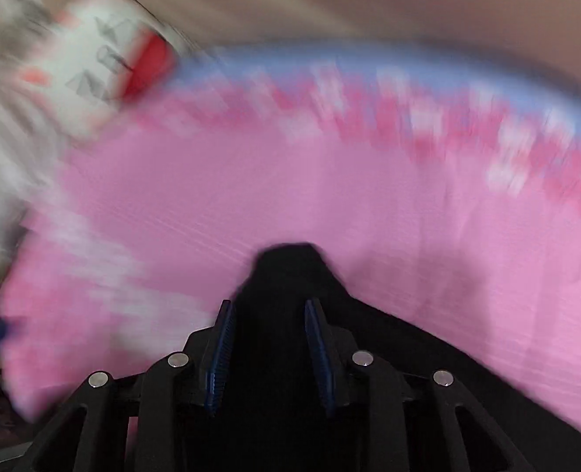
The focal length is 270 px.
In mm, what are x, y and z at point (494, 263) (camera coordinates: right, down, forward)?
(128, 16, 134)

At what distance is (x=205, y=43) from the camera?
43.0 cm

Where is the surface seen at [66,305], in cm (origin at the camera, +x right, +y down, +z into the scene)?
(-25.7, 8.0, 22.6)

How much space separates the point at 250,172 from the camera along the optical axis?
0.243m

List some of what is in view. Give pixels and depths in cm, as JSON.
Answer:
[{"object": "black pants", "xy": [289, 280], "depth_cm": 15.2}]

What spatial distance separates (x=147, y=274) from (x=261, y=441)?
0.176 m

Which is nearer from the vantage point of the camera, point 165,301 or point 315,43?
point 165,301

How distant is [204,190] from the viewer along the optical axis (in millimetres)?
250

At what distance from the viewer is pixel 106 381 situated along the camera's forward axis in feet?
0.196

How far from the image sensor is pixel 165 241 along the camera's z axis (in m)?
0.228

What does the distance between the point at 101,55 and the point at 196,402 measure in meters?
0.616

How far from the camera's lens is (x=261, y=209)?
0.700ft

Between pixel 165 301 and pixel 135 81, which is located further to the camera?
pixel 135 81

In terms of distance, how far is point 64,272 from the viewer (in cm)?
26.1

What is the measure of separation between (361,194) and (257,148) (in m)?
0.123

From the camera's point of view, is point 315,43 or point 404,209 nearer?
point 404,209

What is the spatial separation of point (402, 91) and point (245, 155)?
18.8cm

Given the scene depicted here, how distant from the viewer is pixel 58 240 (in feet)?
1.024
